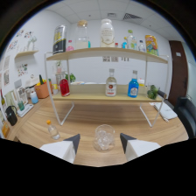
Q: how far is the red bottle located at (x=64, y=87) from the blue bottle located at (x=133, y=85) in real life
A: Around 256 millimetres.
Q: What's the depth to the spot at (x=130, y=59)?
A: Around 1733 millimetres.
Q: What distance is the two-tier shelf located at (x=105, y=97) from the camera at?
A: Around 271 millimetres.
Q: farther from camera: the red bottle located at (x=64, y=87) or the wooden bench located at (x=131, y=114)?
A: The wooden bench.
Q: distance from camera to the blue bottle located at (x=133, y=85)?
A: Around 246 millimetres.
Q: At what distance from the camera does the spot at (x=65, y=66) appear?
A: Around 1684 millimetres.
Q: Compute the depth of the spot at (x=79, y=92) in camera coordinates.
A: Around 329 millimetres.
